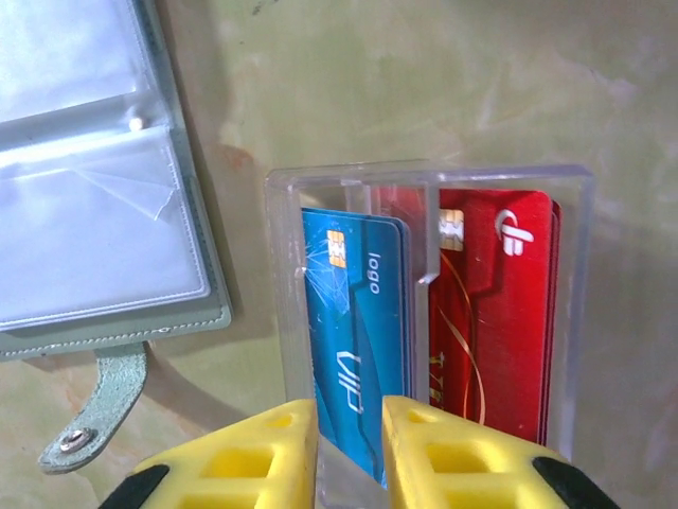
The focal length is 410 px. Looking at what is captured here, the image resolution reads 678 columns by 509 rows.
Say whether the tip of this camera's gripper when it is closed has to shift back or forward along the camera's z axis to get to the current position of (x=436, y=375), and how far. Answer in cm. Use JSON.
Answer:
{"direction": "forward", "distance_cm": 2.8}

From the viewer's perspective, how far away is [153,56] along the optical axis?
5.42 inches

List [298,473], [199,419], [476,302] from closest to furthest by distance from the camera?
[298,473], [476,302], [199,419]

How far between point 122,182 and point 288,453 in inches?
4.68

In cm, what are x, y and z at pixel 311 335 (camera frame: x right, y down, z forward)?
(-1.0, 2.8, 14.3)

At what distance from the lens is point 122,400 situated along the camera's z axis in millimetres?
157

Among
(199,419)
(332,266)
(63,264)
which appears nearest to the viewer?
(332,266)

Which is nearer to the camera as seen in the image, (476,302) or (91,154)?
(476,302)

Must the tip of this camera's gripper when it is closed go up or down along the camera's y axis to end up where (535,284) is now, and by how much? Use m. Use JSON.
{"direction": "up", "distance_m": 0.030}

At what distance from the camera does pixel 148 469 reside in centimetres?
6.3

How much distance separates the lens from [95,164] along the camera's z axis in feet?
0.471

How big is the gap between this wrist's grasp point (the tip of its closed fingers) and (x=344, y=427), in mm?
51

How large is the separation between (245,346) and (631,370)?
6.06 inches

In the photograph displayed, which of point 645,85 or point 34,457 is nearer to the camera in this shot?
point 645,85

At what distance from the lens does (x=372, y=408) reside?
126 millimetres

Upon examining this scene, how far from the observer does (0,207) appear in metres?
0.149

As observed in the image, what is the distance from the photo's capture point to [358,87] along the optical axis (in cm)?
14.2

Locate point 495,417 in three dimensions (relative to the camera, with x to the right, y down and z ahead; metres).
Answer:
(0.041, 0.043, 0.109)

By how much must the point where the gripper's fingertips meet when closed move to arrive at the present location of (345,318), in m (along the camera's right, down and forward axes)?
(-0.001, -0.017, 0.034)

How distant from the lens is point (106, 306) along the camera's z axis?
0.156 metres

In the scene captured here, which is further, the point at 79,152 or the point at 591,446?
the point at 591,446

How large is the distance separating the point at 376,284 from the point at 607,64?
10.9cm

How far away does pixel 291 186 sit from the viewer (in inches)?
5.94

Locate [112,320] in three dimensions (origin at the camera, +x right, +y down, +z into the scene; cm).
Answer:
(-9.0, 2.6, 16.1)

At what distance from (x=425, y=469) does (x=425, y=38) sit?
130mm

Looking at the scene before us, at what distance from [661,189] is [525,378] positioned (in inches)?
3.82

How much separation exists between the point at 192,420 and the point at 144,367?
3.2cm
